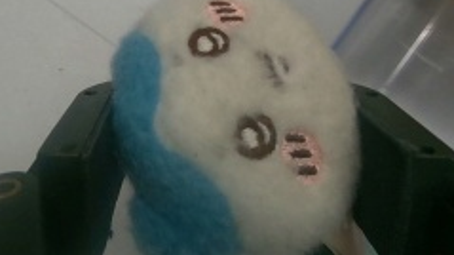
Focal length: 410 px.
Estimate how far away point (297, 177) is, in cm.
6.4
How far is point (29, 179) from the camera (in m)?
0.07
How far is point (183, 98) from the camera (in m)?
0.07
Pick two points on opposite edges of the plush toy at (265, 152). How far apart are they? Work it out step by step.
True size ≈ 4.0 cm
Opposite edges: (130, 179), (357, 135)
Size in pixels = √((357 − 130)² + (179 − 135)²) = 231 px
